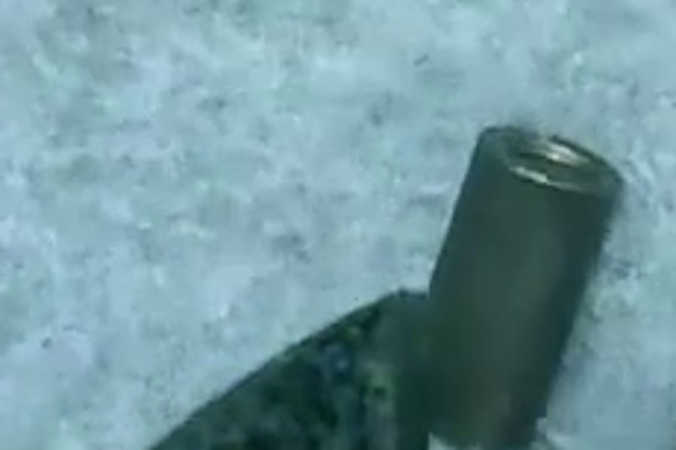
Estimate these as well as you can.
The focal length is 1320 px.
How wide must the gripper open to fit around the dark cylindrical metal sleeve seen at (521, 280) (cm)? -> 1.7 centimeters.
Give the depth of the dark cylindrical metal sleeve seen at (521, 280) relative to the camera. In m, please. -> 0.148 meters.
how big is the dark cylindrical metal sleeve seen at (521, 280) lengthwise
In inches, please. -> 1.5 inches.
